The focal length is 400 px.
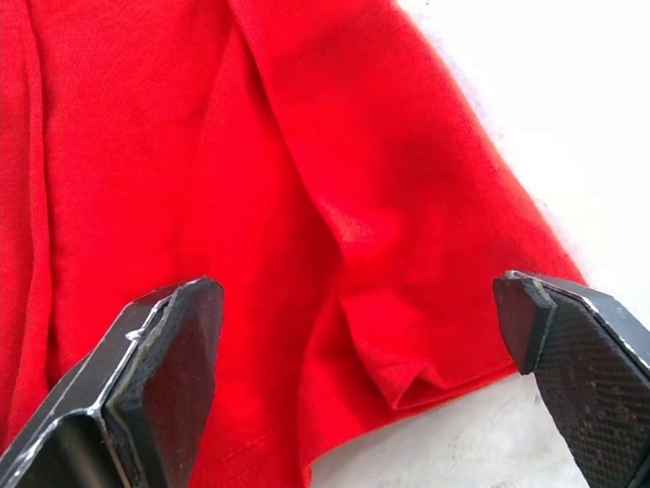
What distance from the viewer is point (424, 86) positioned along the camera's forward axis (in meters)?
0.13

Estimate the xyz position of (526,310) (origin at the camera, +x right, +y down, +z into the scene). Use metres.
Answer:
(0.043, 0.015, 0.084)

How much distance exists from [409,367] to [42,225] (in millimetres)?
124

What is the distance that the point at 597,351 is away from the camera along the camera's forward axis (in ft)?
0.22

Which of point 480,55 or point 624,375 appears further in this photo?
point 480,55

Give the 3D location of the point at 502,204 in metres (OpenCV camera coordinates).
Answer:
(0.053, -0.011, 0.117)

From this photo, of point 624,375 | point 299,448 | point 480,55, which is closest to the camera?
point 624,375

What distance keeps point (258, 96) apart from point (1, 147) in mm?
91

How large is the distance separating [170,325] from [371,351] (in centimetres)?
6.3

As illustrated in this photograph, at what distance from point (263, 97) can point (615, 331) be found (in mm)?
123

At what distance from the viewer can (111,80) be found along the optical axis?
0.460 ft

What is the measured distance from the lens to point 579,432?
0.237ft

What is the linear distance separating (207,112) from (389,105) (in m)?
0.06

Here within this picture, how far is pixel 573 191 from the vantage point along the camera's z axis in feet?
0.44

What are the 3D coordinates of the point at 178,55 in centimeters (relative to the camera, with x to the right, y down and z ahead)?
(-5.3, -6.8, 14.3)

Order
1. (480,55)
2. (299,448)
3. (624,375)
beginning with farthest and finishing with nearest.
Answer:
(480,55) > (299,448) > (624,375)

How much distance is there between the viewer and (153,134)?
5.50 inches

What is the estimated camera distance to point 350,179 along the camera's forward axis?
13.3 centimetres

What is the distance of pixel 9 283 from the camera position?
0.403ft

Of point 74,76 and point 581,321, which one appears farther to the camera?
point 74,76

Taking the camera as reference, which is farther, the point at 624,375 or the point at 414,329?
the point at 414,329

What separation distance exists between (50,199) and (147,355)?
0.325 ft

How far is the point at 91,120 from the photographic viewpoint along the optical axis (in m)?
0.14
